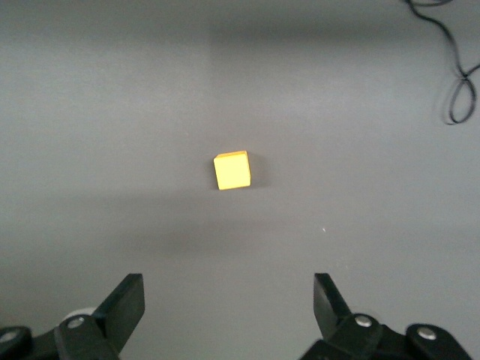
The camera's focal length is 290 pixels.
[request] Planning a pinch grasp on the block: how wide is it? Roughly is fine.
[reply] 2 inches.
